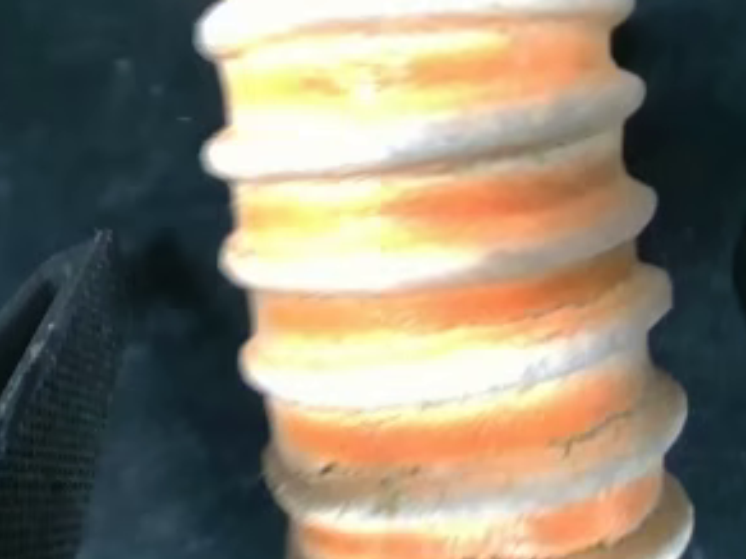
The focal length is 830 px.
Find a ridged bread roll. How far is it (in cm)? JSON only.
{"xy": [445, 279], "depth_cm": 10.3}
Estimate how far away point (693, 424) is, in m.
0.153
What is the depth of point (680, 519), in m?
0.124
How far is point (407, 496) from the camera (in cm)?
11.1
